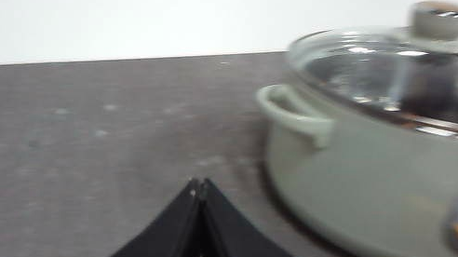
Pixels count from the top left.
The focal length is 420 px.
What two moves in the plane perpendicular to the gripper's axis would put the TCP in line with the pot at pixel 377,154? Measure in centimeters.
12.4 cm right and 6.4 cm down
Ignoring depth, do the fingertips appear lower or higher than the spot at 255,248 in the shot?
higher
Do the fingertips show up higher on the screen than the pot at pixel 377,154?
no
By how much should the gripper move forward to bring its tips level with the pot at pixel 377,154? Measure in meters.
0.163 m
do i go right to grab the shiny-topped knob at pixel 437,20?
yes
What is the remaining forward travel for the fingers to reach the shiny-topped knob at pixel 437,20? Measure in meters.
0.236 m
